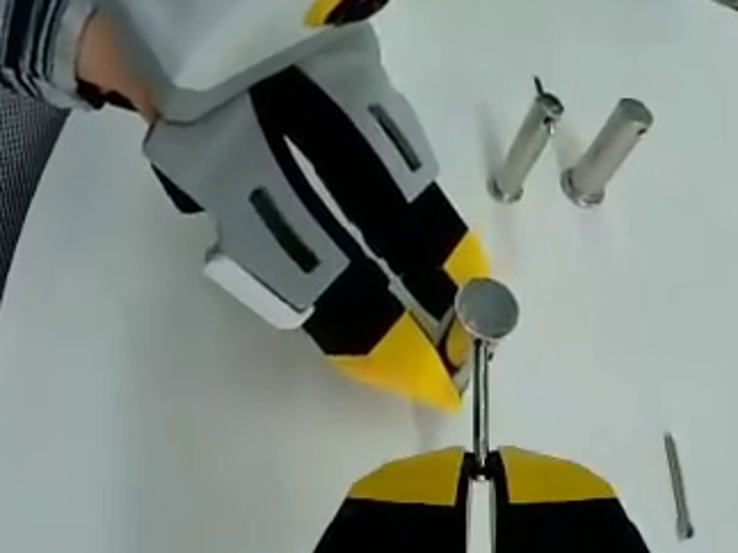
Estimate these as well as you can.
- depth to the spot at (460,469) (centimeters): 10.2
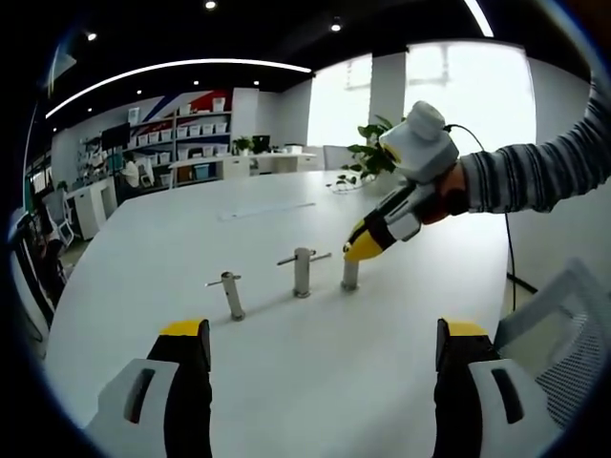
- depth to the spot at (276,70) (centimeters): 380.9
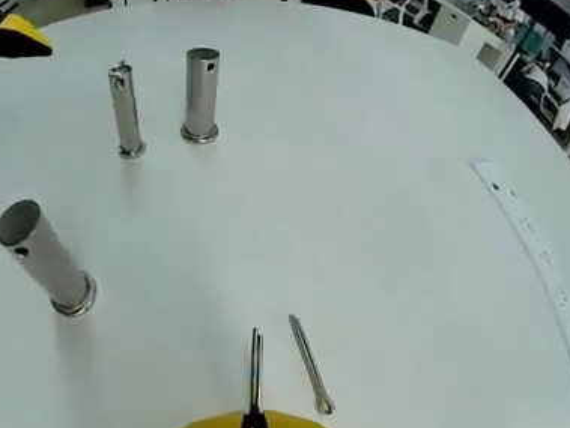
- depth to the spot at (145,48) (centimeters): 29.7
